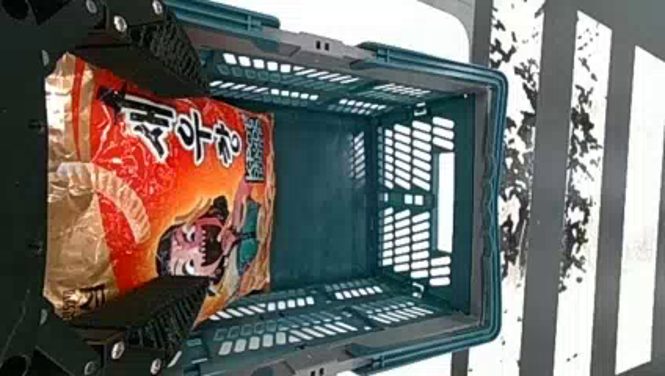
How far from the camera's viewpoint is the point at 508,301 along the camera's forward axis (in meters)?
1.720

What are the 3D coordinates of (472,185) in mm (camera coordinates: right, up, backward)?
(112, 1, -272)

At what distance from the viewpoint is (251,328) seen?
25.1 centimetres

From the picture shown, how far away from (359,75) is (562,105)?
213.1cm

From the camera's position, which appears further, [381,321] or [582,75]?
[582,75]

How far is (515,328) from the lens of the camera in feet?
5.753

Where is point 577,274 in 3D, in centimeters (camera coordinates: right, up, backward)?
(147.9, -53.5, -203.2)

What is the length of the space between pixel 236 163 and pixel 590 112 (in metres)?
2.480

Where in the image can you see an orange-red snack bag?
(188, 188)

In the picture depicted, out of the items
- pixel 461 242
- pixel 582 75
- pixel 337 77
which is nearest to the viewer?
pixel 337 77

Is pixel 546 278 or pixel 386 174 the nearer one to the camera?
pixel 386 174

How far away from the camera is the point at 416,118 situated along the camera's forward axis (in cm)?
33.3

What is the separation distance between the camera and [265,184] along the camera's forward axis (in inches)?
11.25

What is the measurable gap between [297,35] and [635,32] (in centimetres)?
312.0

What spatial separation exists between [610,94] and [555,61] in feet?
2.091

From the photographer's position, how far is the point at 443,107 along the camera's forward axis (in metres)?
0.304

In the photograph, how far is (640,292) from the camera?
2.440 meters

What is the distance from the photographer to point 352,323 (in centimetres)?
26.3
